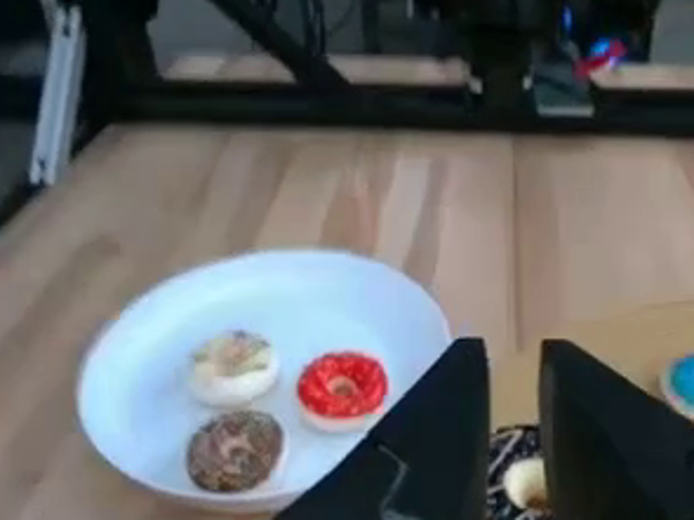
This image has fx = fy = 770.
Wider than 10cm? I mean the small brown donut at x=236, y=450. no
Tell me the distance between the camera and the small brown donut at x=236, y=450. Answer in a sentence. I'd estimate 36.2cm.
